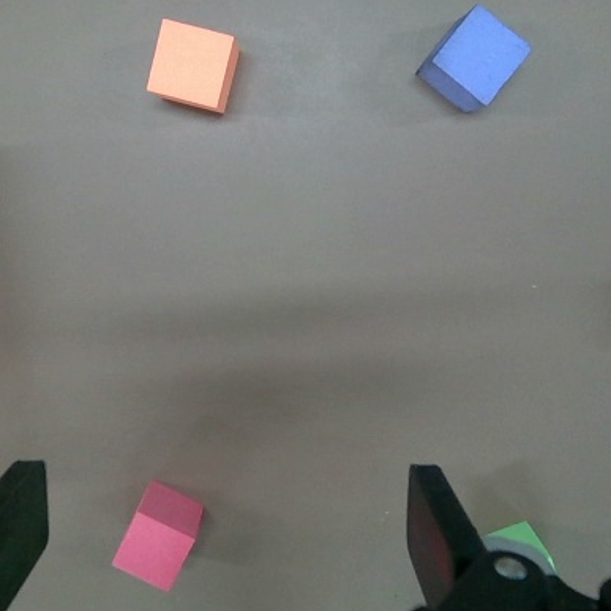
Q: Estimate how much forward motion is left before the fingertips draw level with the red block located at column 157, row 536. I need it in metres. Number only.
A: 0.368
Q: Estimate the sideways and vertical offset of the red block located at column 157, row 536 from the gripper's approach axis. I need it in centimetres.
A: left 9.2 and down 23.3
